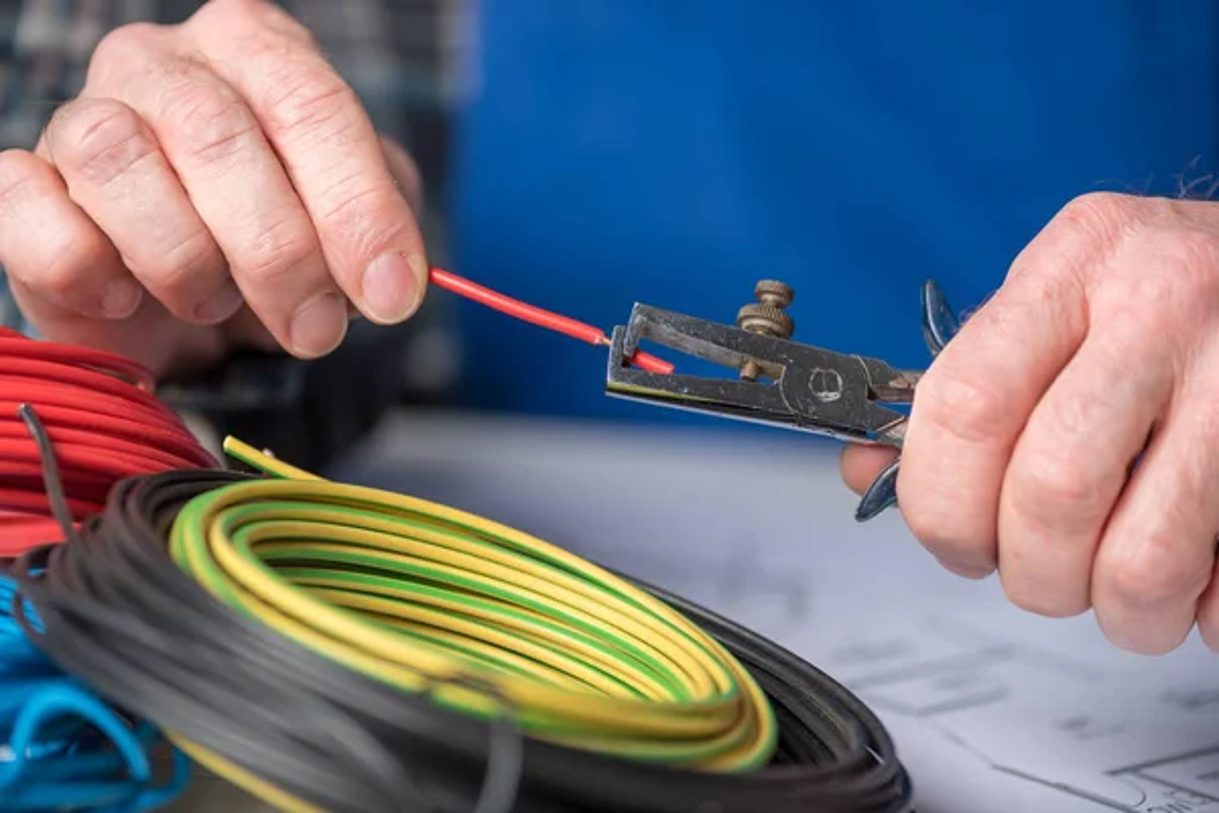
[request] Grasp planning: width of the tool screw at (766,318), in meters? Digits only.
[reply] 0.011
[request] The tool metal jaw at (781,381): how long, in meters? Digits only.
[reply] 0.056
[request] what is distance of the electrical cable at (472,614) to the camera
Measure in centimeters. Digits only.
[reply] 34.4
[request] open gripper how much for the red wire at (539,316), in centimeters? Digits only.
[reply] 0.3
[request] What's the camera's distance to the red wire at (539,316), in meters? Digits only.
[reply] 0.366
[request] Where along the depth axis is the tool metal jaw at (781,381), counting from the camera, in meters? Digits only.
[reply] 0.347
